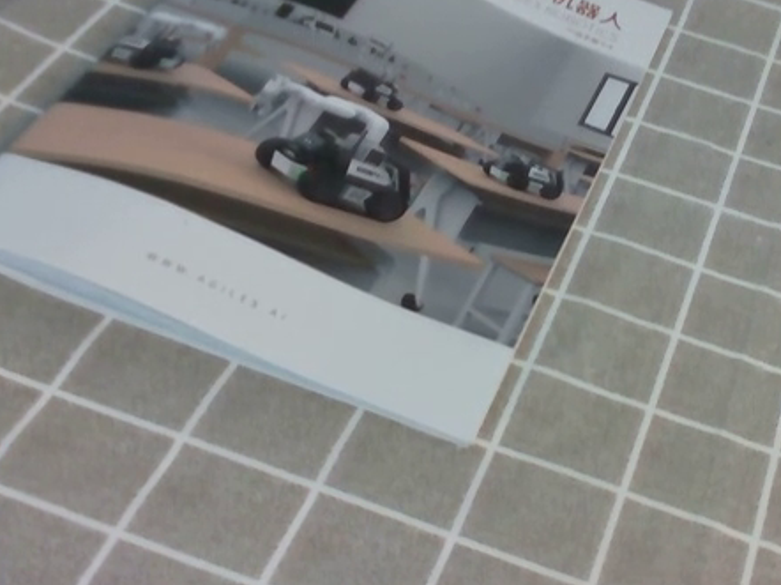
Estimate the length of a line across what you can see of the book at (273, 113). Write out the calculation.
True span ≈ 20.9 cm
Edge pixels: (110, 49), (569, 231)
Apparent span = sqrt((569 - 110)^2 + (231 - 49)^2) = 494 px
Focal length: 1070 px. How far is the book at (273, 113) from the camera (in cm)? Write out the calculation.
Depth = focal length * true span / apparent span = 1070 * 20.9 / 494 = 45.3 cm
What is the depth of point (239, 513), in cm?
35.1
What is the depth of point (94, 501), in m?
0.347
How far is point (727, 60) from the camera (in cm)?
54.1
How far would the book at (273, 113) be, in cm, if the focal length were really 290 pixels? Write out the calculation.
Depth = focal length * true span / apparent span = 290 * 20.9 / 494 = 12.3 cm
